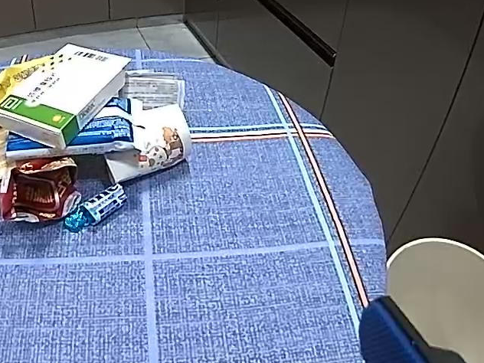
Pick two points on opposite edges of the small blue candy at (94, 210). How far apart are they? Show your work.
Real span ≈ 6.0 cm
Endpoints: (64, 228), (125, 193)
Apparent span = √((125 - 64)² + (228 - 193)²) = 70 px
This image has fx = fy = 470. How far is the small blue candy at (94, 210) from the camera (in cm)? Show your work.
Distance = focal length · real span / apparent span = 470 · 6.0 / 70 = 40.3 cm
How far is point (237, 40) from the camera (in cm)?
148.8
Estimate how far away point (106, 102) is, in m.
0.42
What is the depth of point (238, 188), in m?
0.44
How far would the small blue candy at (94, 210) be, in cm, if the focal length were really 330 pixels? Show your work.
Distance = focal length · real span / apparent span = 330 · 6.0 / 70 = 28.3 cm
